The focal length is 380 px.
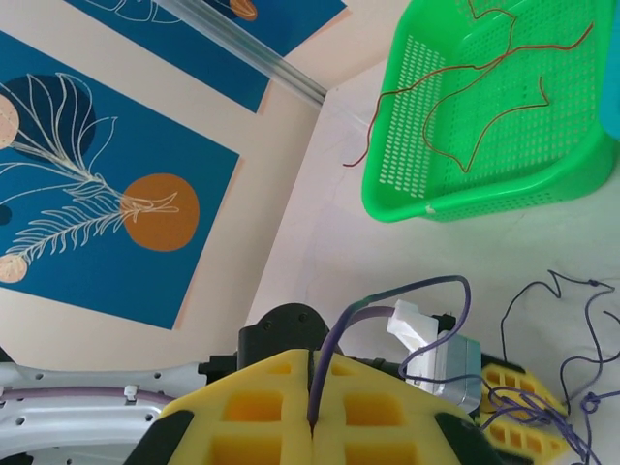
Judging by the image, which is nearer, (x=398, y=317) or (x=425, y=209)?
(x=398, y=317)

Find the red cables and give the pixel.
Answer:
(509,51)

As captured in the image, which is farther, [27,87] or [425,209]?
[27,87]

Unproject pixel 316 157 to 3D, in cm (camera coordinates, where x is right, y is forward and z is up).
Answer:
(1.8, 83.5, 16.5)

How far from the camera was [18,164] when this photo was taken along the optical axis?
65.7 cm

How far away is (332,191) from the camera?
0.725m

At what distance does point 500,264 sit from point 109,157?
2.283 feet

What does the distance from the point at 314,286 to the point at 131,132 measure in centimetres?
47.3

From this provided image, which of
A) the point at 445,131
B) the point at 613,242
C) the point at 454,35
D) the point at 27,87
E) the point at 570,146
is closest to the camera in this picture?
the point at 613,242

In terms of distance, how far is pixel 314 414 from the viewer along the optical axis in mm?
63

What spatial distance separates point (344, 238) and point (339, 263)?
0.042m

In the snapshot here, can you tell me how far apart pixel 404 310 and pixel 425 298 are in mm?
213

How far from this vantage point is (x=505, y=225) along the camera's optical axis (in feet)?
1.318

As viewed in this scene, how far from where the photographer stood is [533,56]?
1.466 ft

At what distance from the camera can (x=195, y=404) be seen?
6.6cm

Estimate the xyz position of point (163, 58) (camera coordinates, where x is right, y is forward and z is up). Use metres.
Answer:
(-0.300, 0.782, 0.360)

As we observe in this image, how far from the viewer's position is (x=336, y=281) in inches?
23.96

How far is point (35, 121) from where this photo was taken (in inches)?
26.34
